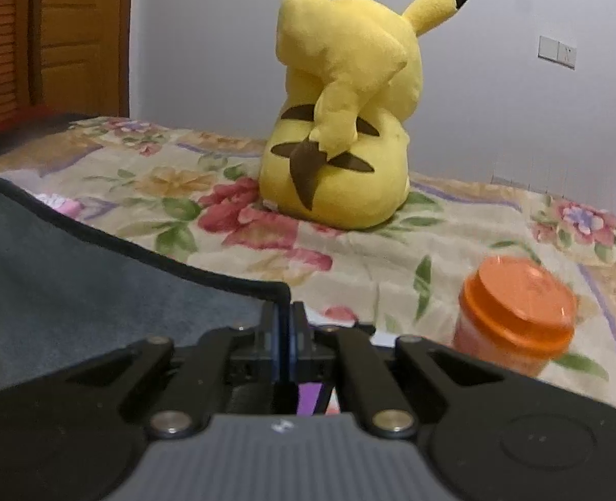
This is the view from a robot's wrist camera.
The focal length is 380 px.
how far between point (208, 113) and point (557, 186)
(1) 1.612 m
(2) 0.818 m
1
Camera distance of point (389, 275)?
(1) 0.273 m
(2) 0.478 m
2
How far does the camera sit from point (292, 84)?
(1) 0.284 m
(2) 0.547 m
2
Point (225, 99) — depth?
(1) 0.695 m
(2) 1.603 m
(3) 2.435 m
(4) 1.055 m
2
